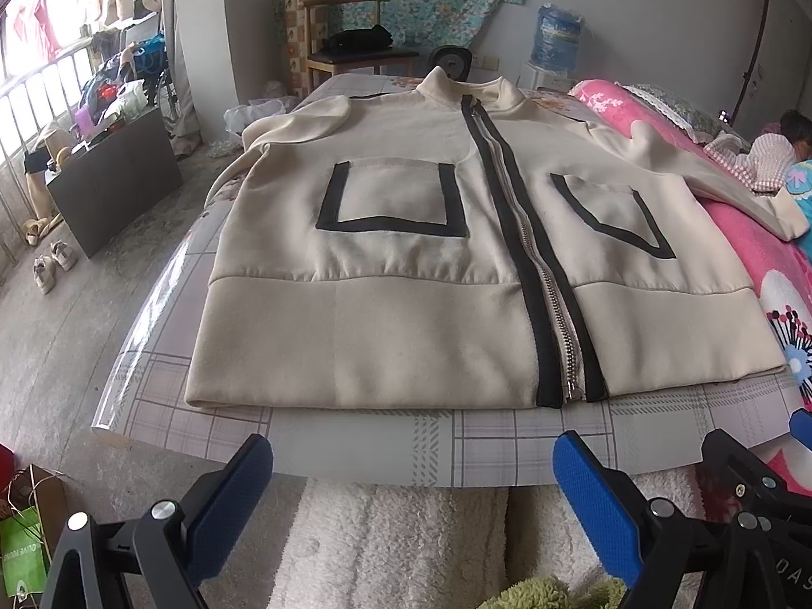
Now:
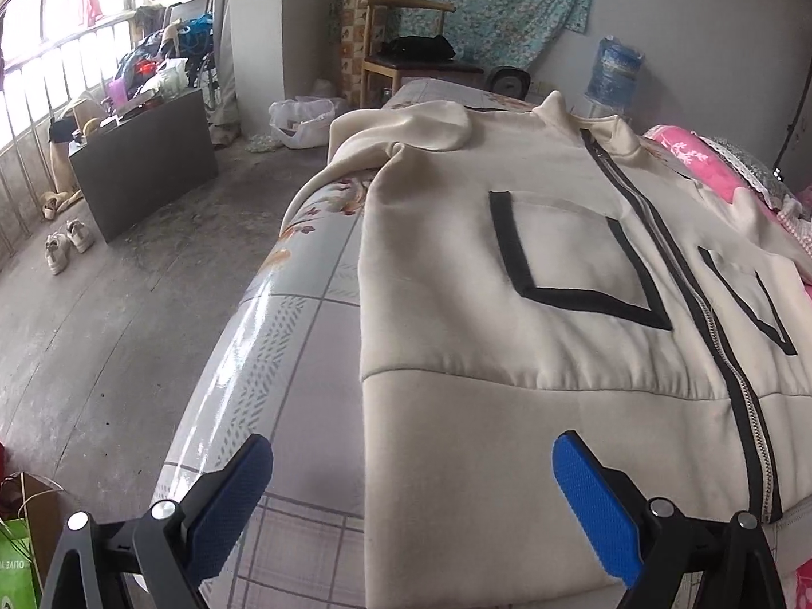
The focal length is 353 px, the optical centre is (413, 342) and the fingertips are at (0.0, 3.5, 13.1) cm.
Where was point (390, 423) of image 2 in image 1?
[211, 305]
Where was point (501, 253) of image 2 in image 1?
[321, 205]
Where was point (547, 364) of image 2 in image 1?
[318, 266]
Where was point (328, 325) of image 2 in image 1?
[204, 266]
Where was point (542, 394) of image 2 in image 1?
[309, 284]
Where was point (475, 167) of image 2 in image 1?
[334, 147]
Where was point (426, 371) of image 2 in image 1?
[236, 276]
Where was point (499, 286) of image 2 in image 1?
[306, 225]
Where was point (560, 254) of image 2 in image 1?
[364, 197]
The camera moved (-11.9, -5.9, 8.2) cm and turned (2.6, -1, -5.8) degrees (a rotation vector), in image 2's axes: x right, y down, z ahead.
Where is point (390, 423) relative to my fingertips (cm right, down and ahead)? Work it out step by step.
Match in image 1: (211, 305)
Lens distortion: too large to triangulate
Depth by eye ~ 13.0 cm
Right of the camera = (x - centre x) * depth / focal length = (390 - 413) * 13.0 / 353 = -0.8 cm
Down from the camera = (y - centre y) * depth / focal length = (423 - 342) * 13.0 / 353 = 3.0 cm
From the fingertips = (right, down, depth) - fingertips = (-0.8, 3.0, 13.0) - (0.0, 3.5, 13.1) = (-0.8, -0.5, -0.1) cm
If I closed now, would that point be between the fingertips? yes
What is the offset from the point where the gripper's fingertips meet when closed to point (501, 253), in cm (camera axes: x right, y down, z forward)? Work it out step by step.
Match in image 1: (321, 205)
Lens distortion: too large to triangulate
Depth by eye ~ 20.7 cm
Right of the camera ~ 5.4 cm
Down from the camera ~ -5.4 cm
From the fingertips = (right, down, depth) - fingertips = (5.4, -5.4, 20.7) - (0.0, 3.5, 13.1) = (5.4, -8.9, 7.6) cm
If I closed now, would that point be between the fingertips? no
